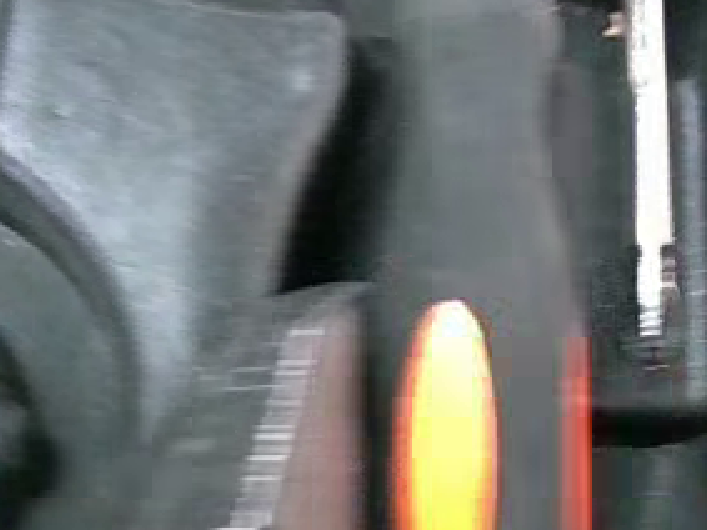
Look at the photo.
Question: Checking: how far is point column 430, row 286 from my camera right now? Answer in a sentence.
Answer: It's 10.2 centimetres away.

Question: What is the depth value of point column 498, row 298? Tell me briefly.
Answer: About 10.1 centimetres from the camera.

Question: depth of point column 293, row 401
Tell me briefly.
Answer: Maybe 7.9 centimetres.

